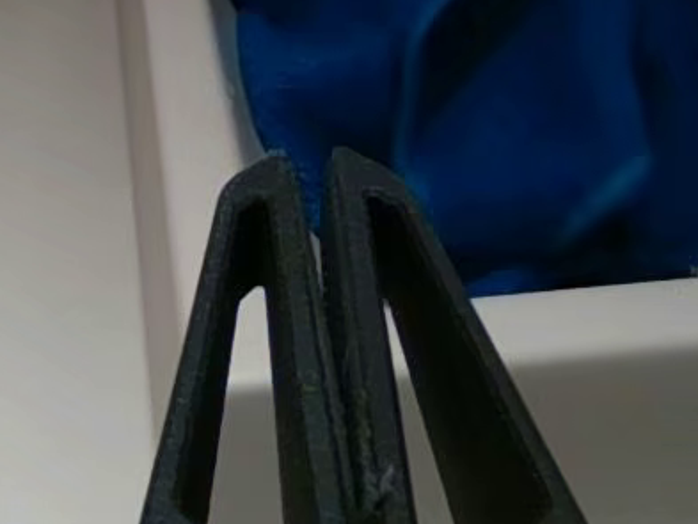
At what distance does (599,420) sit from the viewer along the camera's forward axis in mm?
199

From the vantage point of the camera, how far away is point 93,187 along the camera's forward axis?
0.304m

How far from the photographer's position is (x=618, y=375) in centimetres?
19.3

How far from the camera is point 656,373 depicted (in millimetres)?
194

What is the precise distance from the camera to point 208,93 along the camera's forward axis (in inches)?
8.80

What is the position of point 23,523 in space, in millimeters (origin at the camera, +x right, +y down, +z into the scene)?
(-65, 52, 223)

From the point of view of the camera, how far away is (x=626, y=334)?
191 mm

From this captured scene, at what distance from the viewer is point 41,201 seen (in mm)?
299

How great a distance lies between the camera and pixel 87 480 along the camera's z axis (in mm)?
232

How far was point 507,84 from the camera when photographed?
26.0 cm
